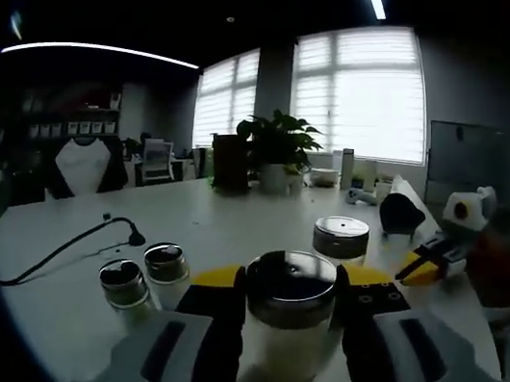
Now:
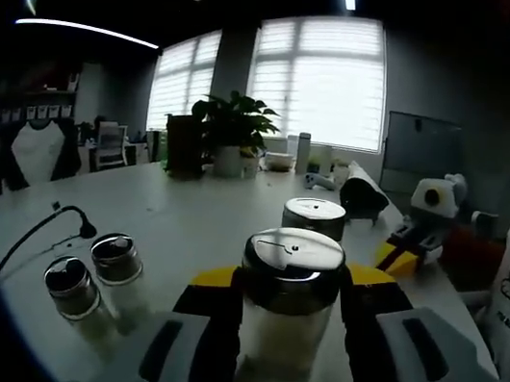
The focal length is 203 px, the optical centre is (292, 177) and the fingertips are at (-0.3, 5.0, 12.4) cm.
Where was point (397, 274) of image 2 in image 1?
[415, 283]
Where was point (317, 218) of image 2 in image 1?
[341, 236]
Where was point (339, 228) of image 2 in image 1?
[363, 244]
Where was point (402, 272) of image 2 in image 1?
[421, 281]
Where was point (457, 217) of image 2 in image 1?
[487, 230]
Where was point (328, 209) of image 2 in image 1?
[354, 226]
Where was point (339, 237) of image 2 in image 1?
[362, 252]
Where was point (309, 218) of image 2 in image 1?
[335, 236]
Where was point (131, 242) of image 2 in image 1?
[180, 250]
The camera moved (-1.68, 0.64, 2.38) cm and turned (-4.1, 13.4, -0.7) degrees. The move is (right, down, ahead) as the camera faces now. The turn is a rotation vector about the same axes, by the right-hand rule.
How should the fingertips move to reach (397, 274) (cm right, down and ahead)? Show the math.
Same point in image 1: (415, 283)
Lens distortion: too large to triangulate
Depth ≈ 18.9 cm
Right of the camera ≈ 12.0 cm
Down from the camera ≈ 11.1 cm
Offset = (right, down, depth) − fingertips = (12.0, 11.1, 18.9) − (-0.3, 5.0, 12.4) = (12.3, 6.1, 6.5) cm
Between the fingers? no
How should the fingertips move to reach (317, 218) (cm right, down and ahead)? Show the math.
Same point in image 1: (341, 236)
Lens distortion: too large to triangulate
Depth ≈ 15.1 cm
Right of the camera = (x − centre x) × depth / focal length = (317 − 292) × 15.1 / 203 = 1.9 cm
Down from the camera = (y − centre y) × depth / focal length = (218 − 177) × 15.1 / 203 = 3.0 cm
Offset = (right, down, depth) − fingertips = (1.9, 3.0, 15.1) − (-0.3, 5.0, 12.4) = (2.2, -2.0, 2.7) cm
Between the fingers? no
